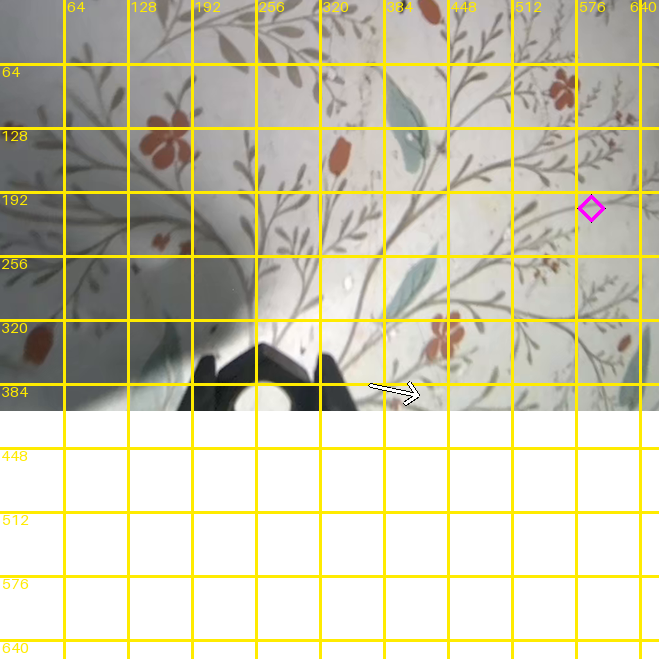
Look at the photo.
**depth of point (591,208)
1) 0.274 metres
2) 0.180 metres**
2)

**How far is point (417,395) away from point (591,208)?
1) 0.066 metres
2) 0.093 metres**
2)

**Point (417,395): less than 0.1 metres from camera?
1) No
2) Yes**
1)

